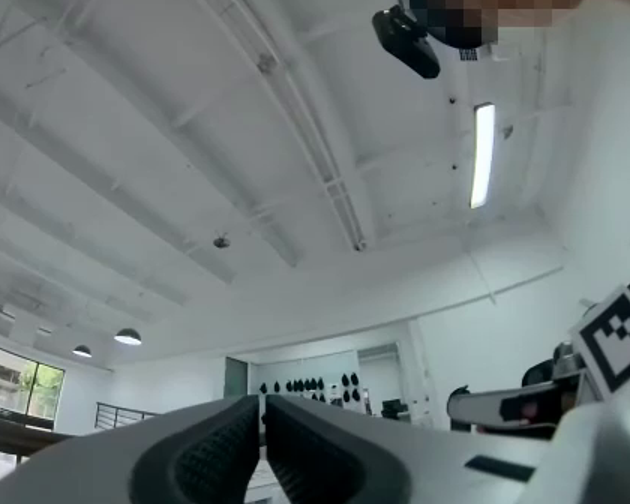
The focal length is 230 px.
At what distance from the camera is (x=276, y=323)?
3.636 metres

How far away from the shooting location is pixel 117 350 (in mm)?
4482

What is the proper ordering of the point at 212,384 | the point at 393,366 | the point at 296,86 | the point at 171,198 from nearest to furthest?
1. the point at 296,86
2. the point at 171,198
3. the point at 212,384
4. the point at 393,366

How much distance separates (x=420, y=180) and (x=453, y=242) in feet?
3.631

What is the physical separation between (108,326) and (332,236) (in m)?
6.227

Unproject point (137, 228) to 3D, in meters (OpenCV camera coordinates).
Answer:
(-2.717, -0.446, 2.828)

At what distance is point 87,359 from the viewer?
12.489ft

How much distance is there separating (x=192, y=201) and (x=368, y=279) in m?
2.812

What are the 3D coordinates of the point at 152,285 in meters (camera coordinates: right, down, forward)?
(-3.275, 0.633, 3.767)

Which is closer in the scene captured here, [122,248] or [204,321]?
[122,248]

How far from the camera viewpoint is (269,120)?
7.175 ft

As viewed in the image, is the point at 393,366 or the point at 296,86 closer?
the point at 296,86

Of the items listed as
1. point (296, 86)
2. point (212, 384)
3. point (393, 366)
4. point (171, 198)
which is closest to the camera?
point (296, 86)

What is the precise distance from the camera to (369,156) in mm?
2672

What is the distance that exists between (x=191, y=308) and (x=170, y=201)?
106.75 inches

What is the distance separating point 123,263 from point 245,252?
8.017 feet

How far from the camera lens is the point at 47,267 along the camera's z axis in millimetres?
2558

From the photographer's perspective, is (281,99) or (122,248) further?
(122,248)

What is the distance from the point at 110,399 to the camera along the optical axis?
393.2 cm

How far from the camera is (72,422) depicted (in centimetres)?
274.3

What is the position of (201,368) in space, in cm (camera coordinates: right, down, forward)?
(-226.2, 241.0, 385.6)

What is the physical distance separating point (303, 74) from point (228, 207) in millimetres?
1918

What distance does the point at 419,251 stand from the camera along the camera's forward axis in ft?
11.399
